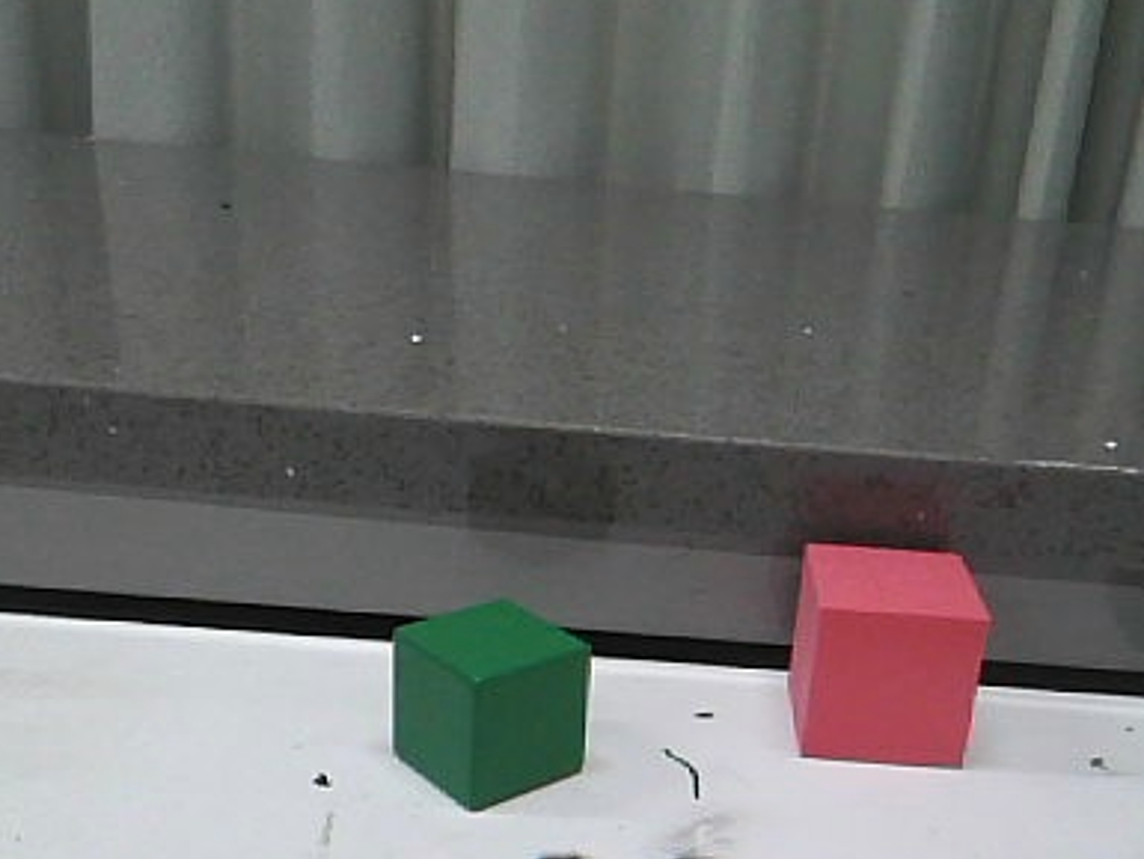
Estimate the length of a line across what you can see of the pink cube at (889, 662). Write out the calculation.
True span ≈ 7.8 cm
Edge pixels: (882, 759), (898, 551)
Span in the image = √((898 - 882)² + (759 - 551)²) = 209 px
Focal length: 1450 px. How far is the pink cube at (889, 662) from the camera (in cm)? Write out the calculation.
Distance from the camera = focal length × true span / span in the image = 1450 × 7.8 / 209 = 54.1 cm
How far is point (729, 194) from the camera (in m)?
1.132
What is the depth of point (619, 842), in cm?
46.9
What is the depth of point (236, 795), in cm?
47.8
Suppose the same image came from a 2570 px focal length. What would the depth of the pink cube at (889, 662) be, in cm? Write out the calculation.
Distance from the camera = focal length × true span / span in the image = 2570 × 7.8 / 209 = 95.9 cm
